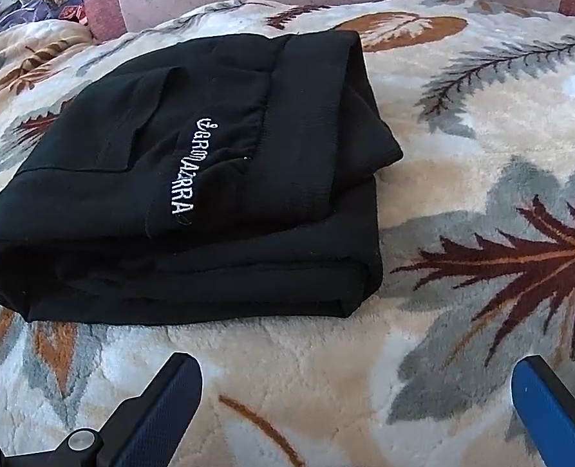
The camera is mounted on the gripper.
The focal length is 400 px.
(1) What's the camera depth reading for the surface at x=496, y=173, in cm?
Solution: 17.9 centimetres
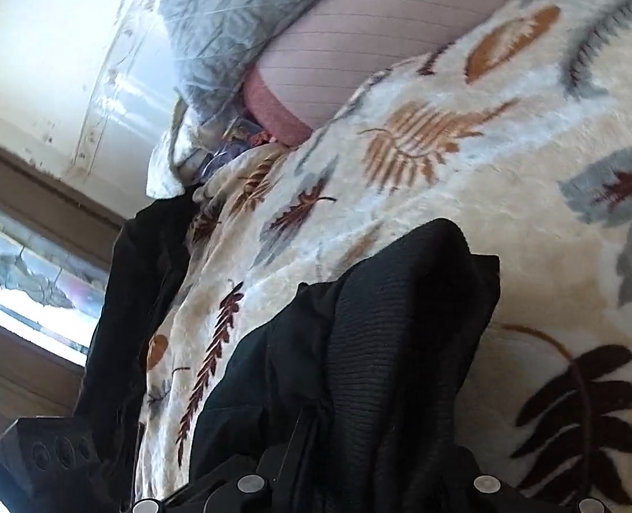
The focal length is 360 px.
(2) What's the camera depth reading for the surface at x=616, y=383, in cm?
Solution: 9.3 centimetres
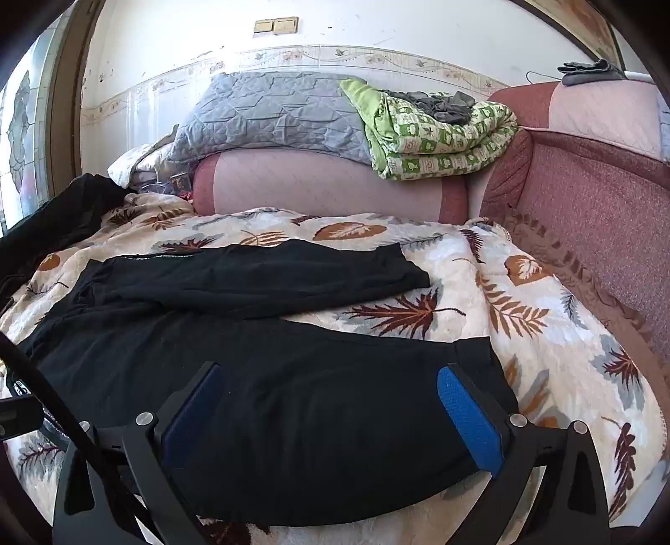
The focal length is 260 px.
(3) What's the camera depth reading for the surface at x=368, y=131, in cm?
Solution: 53.5 centimetres
